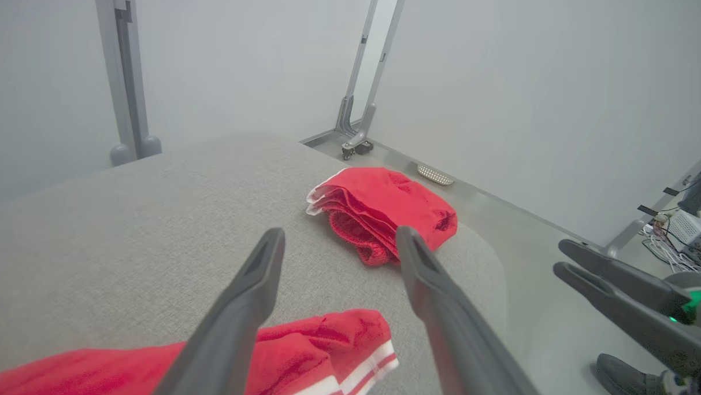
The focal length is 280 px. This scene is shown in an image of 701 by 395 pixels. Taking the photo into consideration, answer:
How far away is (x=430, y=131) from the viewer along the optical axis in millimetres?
1131

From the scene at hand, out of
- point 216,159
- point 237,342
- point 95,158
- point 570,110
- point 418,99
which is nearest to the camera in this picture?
point 237,342

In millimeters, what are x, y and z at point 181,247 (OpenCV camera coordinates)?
(-155, 46, 255)

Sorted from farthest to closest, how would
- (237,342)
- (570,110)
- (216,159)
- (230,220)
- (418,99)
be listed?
(418,99), (570,110), (216,159), (230,220), (237,342)

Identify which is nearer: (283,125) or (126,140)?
(126,140)

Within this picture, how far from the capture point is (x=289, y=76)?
1039 mm

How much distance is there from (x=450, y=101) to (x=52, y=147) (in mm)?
1111

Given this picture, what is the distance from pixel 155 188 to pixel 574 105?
3.693 ft

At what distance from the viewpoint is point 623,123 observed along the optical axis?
849mm

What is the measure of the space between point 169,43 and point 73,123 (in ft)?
0.848

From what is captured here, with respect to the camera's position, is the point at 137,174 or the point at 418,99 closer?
the point at 137,174

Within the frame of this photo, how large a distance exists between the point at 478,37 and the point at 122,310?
114.9 centimetres

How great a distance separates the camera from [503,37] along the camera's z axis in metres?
0.936

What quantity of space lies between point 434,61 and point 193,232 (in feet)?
3.407

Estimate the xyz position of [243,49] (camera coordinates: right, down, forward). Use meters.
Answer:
(-0.303, -0.417, 0.814)

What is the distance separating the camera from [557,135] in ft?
3.116

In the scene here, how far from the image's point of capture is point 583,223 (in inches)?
38.73

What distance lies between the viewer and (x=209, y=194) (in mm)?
338

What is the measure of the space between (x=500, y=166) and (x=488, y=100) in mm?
239

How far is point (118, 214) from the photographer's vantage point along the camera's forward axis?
0.875 feet

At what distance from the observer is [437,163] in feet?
3.744

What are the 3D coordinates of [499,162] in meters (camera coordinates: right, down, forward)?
(0.547, -0.127, 1.061)

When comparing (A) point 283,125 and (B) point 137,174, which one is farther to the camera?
(A) point 283,125
